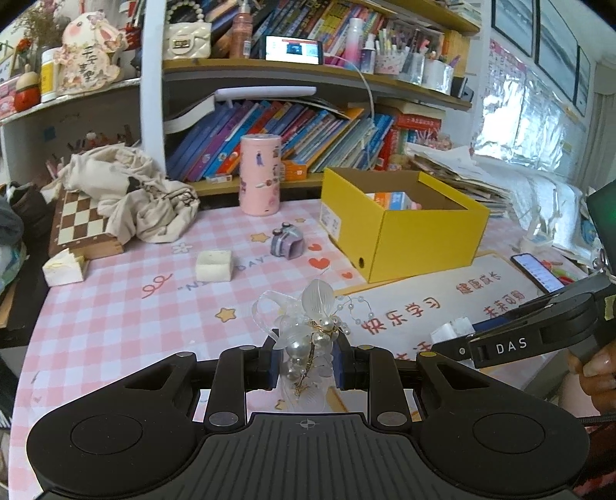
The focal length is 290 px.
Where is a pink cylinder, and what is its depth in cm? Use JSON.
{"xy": [260, 150], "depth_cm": 51.7}
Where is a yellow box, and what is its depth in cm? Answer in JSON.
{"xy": [385, 244], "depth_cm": 39.1}
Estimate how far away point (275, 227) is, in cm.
55.6
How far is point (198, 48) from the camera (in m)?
0.423
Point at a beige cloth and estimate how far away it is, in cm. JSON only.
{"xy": [161, 207], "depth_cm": 46.8}
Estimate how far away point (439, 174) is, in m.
0.666
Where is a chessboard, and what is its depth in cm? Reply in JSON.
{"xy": [77, 230], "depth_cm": 38.1}
